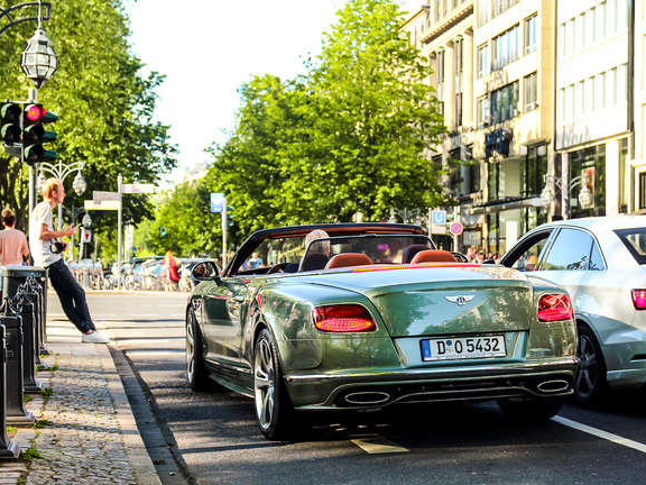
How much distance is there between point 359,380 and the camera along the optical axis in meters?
5.98

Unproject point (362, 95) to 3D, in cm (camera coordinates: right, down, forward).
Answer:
(172, -634, 4460)

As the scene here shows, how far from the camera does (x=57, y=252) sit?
12392 mm

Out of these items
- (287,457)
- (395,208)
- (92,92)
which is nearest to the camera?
(287,457)

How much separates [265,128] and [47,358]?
149 feet

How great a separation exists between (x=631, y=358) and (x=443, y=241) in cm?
5599

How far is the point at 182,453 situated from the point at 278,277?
139cm

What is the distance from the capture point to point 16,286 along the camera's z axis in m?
11.1

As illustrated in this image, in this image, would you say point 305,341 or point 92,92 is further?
point 92,92

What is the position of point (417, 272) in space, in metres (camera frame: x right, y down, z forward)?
(0.61, 0.19, 6.59)

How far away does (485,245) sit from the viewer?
58228mm

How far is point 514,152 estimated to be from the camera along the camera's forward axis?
5323 cm

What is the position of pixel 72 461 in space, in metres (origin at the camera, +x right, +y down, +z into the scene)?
(-1.39, 1.21, 5.69)

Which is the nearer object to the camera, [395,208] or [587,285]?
[587,285]

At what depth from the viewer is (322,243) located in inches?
299

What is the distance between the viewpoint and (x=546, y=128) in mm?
50016

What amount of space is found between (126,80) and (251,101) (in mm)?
12027

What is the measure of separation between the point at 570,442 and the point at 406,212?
39.8 meters

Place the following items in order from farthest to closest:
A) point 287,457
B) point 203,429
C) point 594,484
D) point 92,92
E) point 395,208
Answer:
point 395,208 → point 92,92 → point 203,429 → point 287,457 → point 594,484

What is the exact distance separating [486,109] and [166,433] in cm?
5255

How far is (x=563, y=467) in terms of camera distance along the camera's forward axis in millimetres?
5670

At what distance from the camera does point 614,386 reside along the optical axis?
25.2 ft

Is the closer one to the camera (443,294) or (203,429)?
(443,294)
